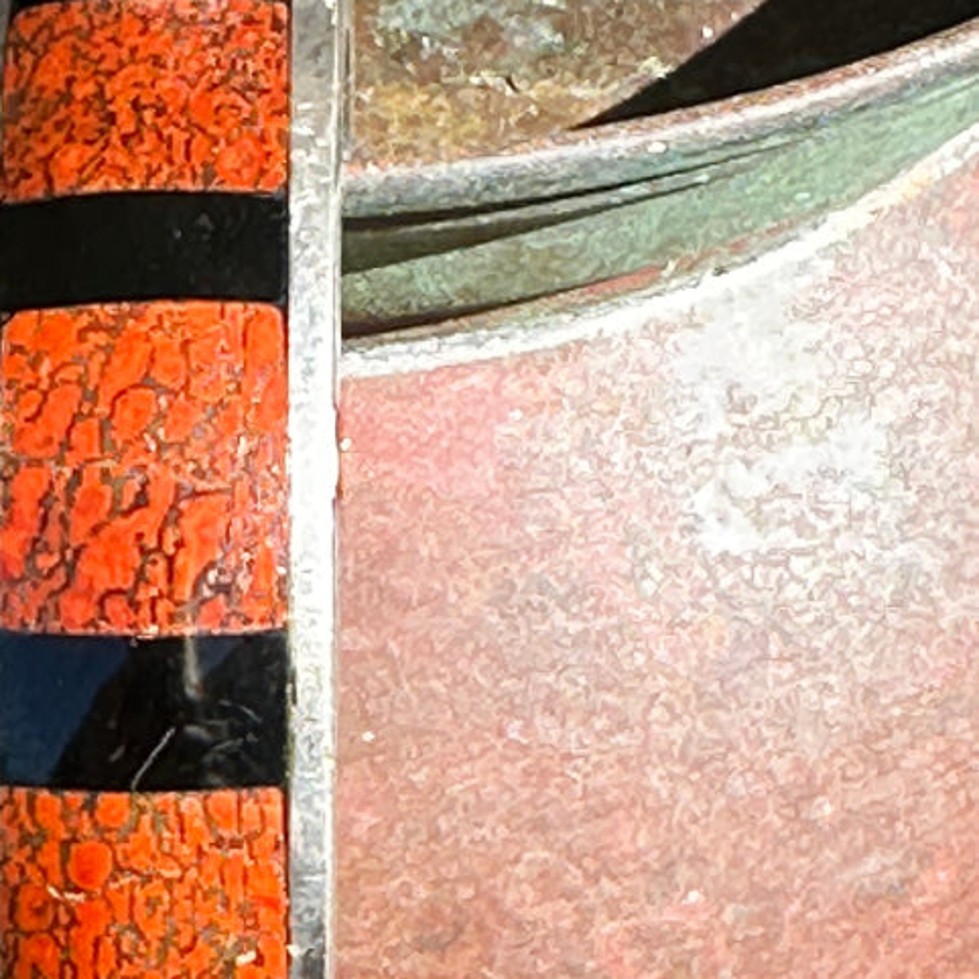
How far back from the lens is the black stone segment at (139, 711)?
A) 3 cm
B) 6 cm
C) 19 cm
D) 11 cm
-> C
